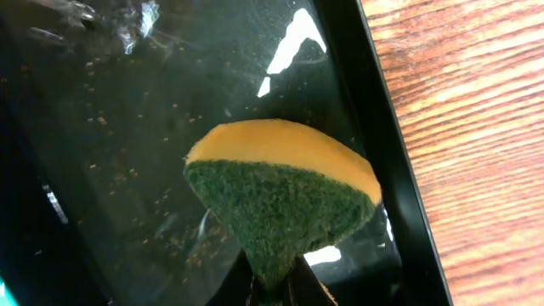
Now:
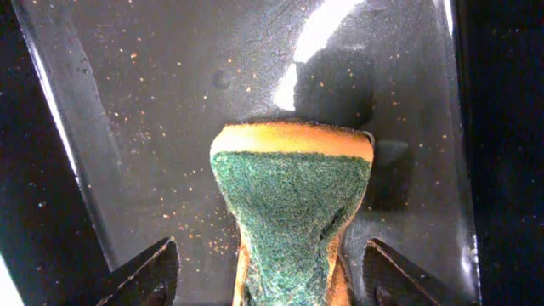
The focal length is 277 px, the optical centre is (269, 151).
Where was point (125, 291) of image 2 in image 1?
on the gripper
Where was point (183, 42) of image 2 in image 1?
[141, 99]
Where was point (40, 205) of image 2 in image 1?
[36, 254]
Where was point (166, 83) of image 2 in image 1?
[132, 133]
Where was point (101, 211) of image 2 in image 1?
[93, 249]
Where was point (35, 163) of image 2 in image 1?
[28, 219]
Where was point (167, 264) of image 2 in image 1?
on the gripper
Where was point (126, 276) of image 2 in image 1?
on the gripper
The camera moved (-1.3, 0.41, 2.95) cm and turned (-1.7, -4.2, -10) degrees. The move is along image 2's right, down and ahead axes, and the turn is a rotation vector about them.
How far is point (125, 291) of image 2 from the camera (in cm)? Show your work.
In image 1: it moves with the camera, so can't triangulate
Depth ≈ 6.2 cm
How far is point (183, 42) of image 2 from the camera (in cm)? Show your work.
In image 1: (141, 99)
Lens distortion: small
With the camera's turn undone = (141, 99) rotated by (1.7, 4.2, 10) degrees = (175, 73)
Parallax in y = 73 - 42 = 31 px
Pixels from centre = 73 - 151 = -78 px
Depth = (focal length * move down - pixels from centre * move ahead) / parallax = (277 * 0.41 - (-78) * 2.95) / 31 = (113.57 - (-230.1)) / 31 = 343.67 / 31 = 11.1 cm
